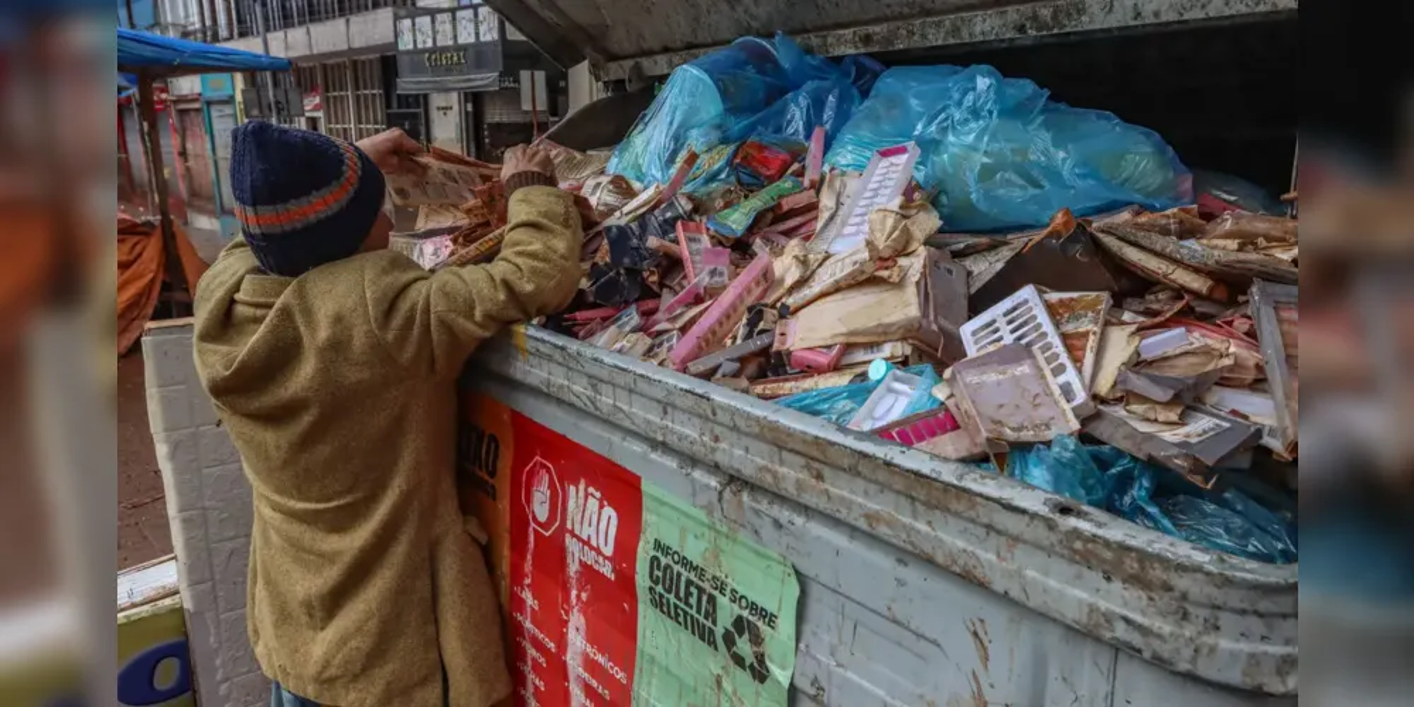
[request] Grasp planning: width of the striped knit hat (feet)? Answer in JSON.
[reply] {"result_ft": 0.7}
